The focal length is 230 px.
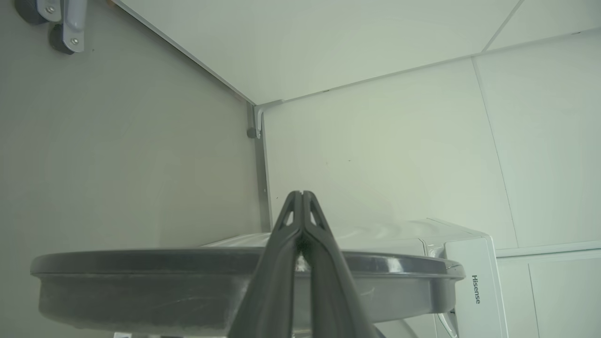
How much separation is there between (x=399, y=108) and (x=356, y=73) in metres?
0.254

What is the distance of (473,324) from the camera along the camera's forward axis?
0.401m

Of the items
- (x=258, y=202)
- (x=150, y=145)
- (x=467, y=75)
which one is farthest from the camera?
(x=258, y=202)

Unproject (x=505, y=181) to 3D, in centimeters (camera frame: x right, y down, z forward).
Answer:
(79.6, 7.4, 85.7)

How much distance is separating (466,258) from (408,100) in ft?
2.605

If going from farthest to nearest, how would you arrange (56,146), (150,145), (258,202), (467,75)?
(258,202) → (467,75) → (150,145) → (56,146)

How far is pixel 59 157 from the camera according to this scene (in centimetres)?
48.7

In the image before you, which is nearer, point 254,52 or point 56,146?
point 56,146

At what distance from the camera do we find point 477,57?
3.156ft

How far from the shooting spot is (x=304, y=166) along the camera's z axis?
1168 mm

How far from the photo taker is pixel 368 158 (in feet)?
3.481

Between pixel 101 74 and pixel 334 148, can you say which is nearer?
pixel 101 74

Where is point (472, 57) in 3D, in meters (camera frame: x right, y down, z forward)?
(0.755, -0.458, 0.969)

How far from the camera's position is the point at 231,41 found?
81.8 centimetres

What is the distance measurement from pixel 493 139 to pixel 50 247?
54.64 inches

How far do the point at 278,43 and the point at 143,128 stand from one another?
54.2 cm

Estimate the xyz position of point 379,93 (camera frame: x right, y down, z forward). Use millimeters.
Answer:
(382, -334, 1091)

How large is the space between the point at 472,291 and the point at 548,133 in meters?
0.834

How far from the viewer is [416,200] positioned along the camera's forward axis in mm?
960

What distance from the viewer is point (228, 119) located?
1.151 meters

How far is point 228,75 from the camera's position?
40.12 inches

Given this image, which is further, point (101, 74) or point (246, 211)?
point (246, 211)

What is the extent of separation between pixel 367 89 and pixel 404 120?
233 mm
